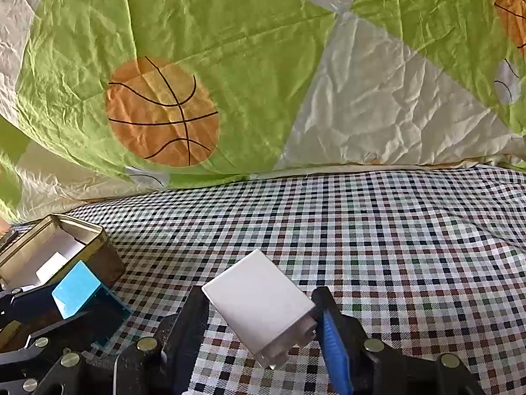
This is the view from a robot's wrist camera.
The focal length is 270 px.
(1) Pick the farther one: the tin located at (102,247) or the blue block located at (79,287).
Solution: tin
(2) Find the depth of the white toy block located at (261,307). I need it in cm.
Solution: 10.0
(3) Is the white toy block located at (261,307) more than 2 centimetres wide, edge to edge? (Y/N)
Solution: Y
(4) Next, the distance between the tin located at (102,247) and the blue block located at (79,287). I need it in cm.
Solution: 12.3
